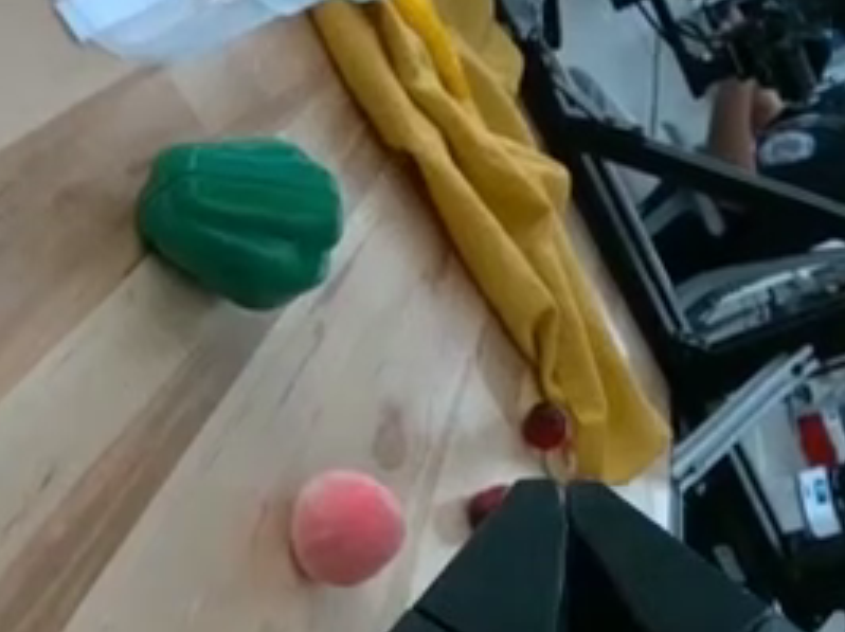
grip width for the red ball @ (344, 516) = 32 millimeters
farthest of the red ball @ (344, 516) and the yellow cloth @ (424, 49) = the yellow cloth
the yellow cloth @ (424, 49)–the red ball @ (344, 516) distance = 277 millimeters
